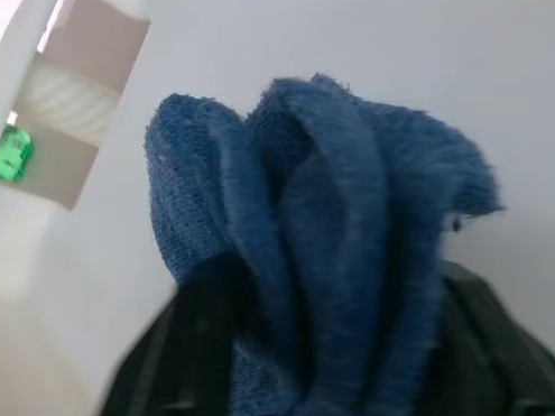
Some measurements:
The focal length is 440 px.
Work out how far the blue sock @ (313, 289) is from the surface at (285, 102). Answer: 3.5 cm
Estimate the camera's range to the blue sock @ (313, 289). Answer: 7.0 cm
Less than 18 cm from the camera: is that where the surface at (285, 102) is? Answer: yes
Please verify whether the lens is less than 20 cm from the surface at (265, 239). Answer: yes
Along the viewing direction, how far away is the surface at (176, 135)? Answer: 9.9 cm
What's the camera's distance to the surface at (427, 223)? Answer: 6.5 cm
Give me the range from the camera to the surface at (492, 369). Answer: 6.0 cm
